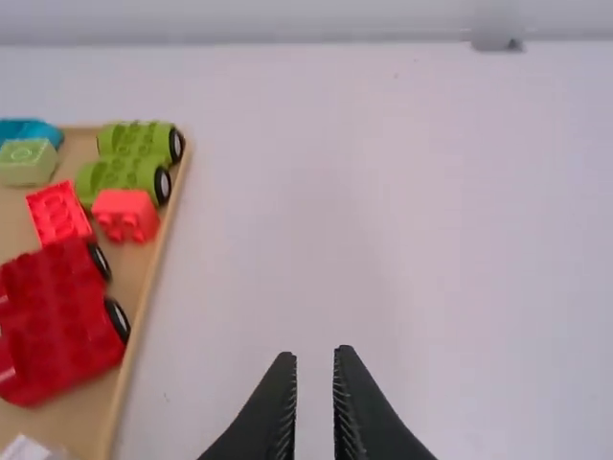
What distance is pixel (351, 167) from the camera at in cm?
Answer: 31.5 cm
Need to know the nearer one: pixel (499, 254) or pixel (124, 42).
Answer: pixel (499, 254)
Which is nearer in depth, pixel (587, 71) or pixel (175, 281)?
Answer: pixel (175, 281)
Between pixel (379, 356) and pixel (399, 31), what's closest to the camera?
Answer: pixel (379, 356)
